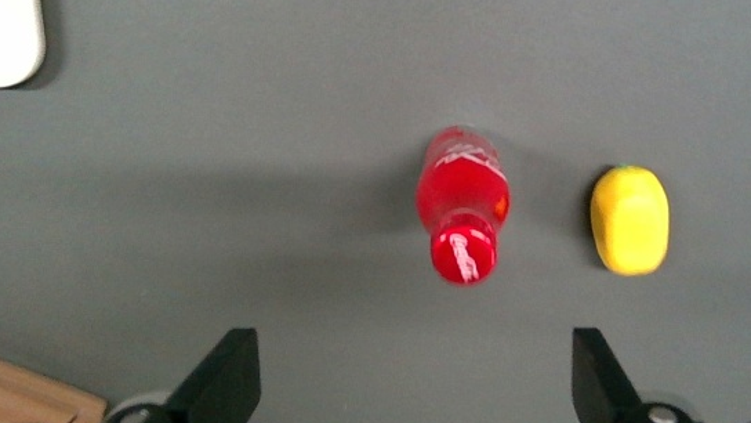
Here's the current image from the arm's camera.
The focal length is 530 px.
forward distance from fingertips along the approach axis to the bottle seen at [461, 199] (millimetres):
111
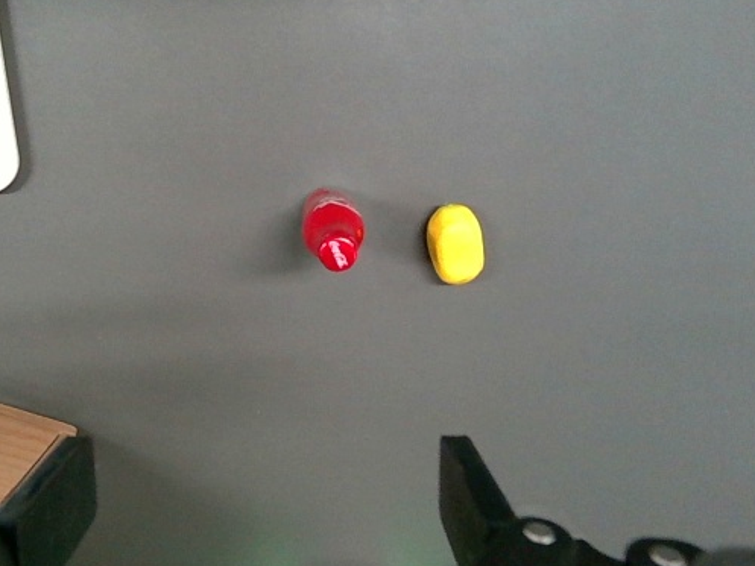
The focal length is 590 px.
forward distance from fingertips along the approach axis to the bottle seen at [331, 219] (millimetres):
324
